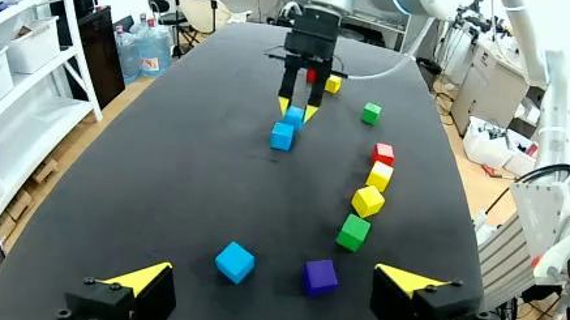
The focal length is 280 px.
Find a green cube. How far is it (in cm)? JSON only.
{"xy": [354, 233], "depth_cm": 31.5}
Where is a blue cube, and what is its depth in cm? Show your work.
Pixel: (235, 263)
Edges: (223, 250), (247, 274)
Size in the image = sqrt((247 - 223)**2 + (274 - 250)**2) = 34 px
Actual size ~ 3.7 cm
Depth = focal length * actual size / size in the image = 280 * 3.7 / 34 = 30.5 cm
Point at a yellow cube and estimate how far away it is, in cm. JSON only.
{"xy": [368, 200], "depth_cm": 35.1}
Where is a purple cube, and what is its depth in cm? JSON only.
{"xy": [318, 273], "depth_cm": 27.6}
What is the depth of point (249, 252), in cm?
31.8
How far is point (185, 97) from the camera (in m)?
0.537
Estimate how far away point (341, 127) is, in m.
0.506
